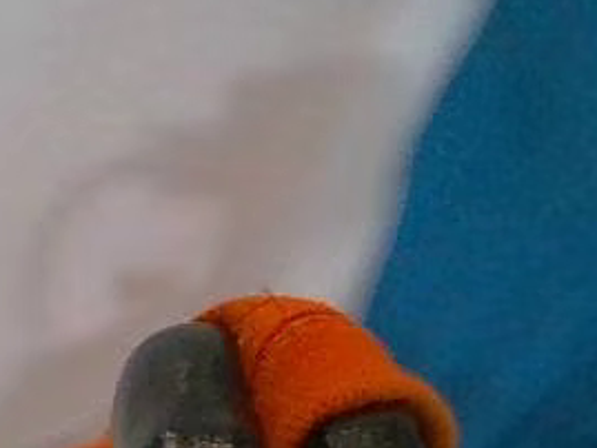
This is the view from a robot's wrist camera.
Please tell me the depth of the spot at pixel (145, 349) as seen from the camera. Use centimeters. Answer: Looks like 8.2 cm.
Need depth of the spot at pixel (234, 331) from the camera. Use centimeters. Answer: 8.7 cm or so.
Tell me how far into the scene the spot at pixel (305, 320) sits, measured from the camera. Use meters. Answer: 0.087 m from the camera.
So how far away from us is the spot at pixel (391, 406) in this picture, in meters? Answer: 0.076 m from the camera.
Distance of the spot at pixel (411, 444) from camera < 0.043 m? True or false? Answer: false
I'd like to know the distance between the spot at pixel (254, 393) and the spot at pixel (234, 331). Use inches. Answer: It's about 0.4 in.
